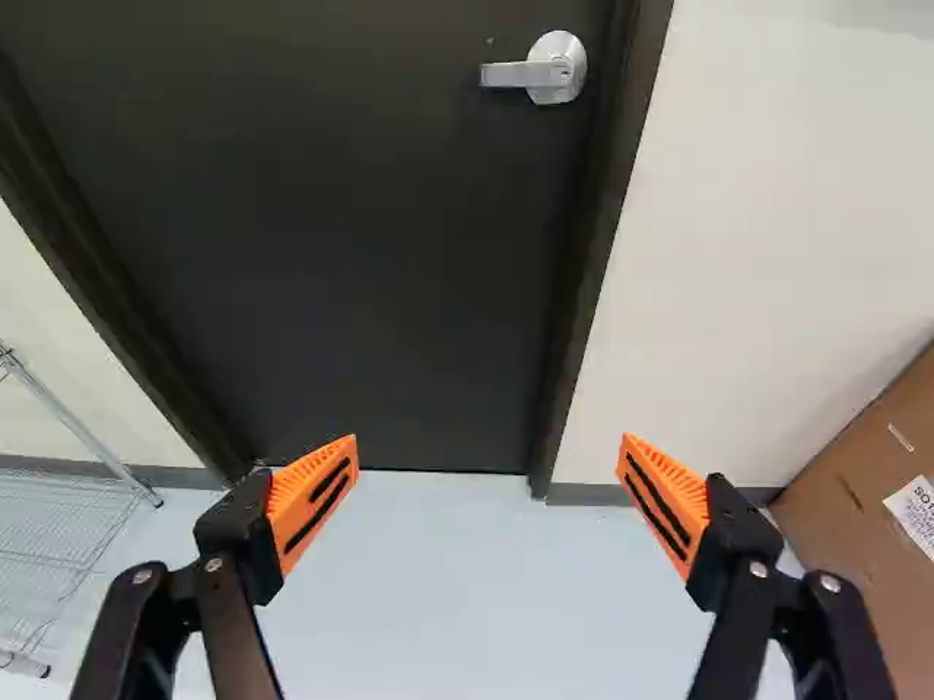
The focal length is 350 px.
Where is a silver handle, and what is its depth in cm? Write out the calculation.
Location: (552, 73)
Edges: (480, 67), (585, 67)
Size in the image = 585 − 480 = 105 px
Physical size ≈ 14.0 cm
Distance from the camera = focal length × physical size ÷ size in the image = 350 × 14.0 ÷ 105 = 46.7 cm
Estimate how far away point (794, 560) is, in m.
0.89
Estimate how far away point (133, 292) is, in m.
0.70
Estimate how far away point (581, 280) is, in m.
0.59
